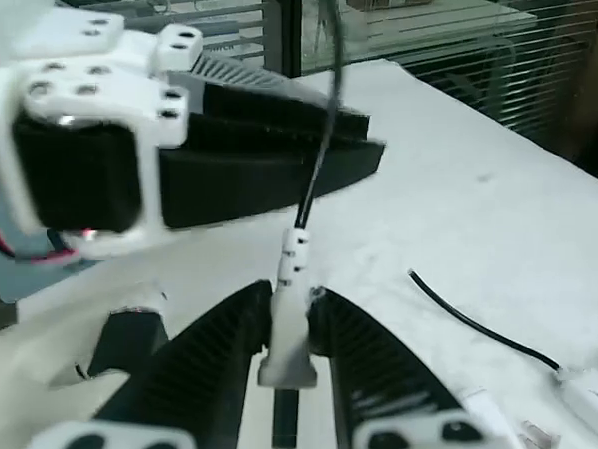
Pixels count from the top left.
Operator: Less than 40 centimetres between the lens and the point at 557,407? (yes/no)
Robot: yes
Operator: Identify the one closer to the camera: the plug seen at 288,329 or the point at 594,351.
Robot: Between the plug seen at 288,329 and the point at 594,351, the one more in the foreground is the plug seen at 288,329.
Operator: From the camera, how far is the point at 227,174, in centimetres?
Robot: Seen from the camera, the point at 227,174 lies at a depth of 11.9 centimetres.
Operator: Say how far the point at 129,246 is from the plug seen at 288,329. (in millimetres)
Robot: A straight line from the point at 129,246 to the plug seen at 288,329 would be 49 millimetres long.
